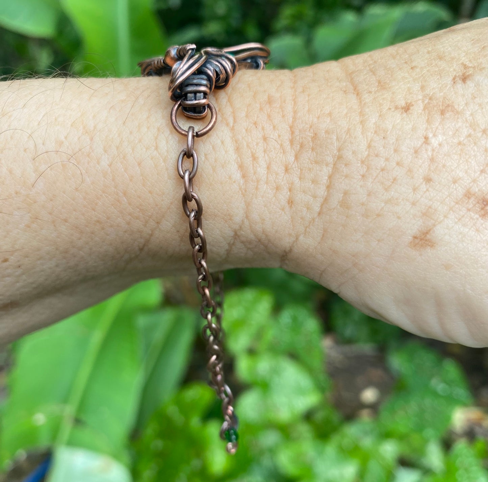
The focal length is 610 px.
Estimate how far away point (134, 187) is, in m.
0.164
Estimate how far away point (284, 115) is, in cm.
16.4
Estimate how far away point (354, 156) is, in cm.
15.7
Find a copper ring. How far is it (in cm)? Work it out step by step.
Pixel: (198, 131)
Endpoints: (171, 119), (216, 121)
Span in pixels = √((216 − 171)² + (121 − 119)²) = 45 px
Real span ≈ 1.1 cm
Depth = focal length × real span / span in pixels = 610 × 1.1 / 45 = 14.9 cm
